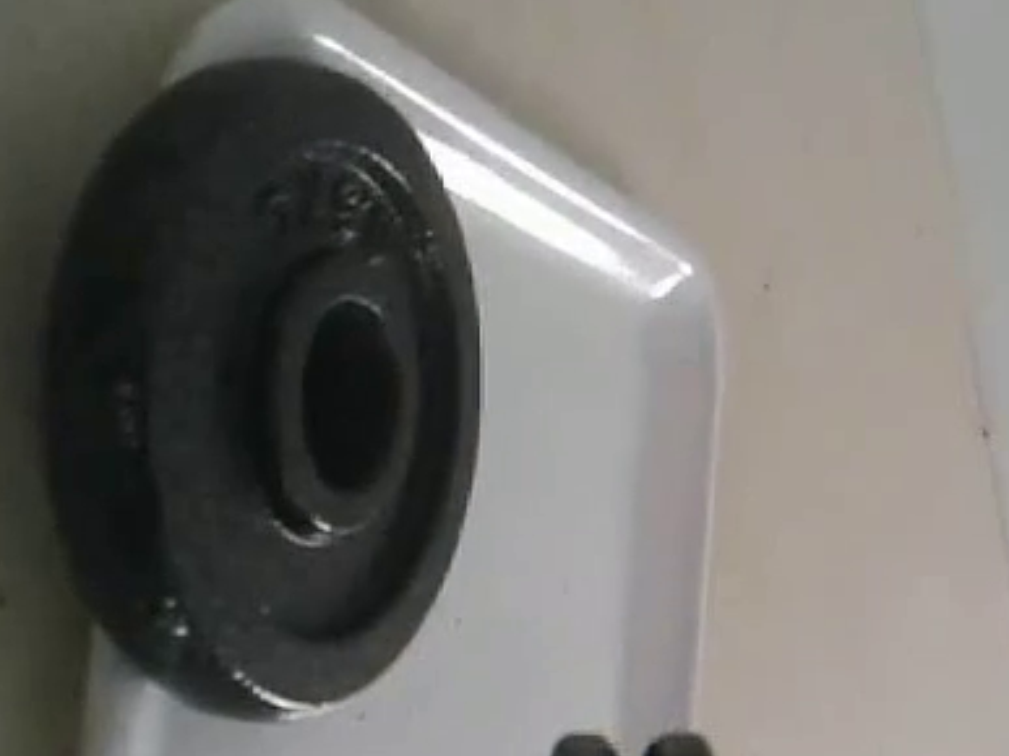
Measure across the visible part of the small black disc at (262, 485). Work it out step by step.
True span ≈ 8.2 cm
Endpoints: (262, 61), (262, 715)
Span in pixels = 715 - 61 = 654 px
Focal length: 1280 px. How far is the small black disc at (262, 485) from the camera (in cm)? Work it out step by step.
Distance = focal length · true span / span in pixels = 1280 · 8.2 / 654 = 16.0 cm
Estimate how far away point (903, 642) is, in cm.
58.1
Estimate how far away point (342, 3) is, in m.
0.202
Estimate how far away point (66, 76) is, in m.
0.165
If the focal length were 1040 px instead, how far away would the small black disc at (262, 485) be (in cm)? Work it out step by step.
Distance = focal length · true span / span in pixels = 1040 · 8.2 / 654 = 13.0 cm
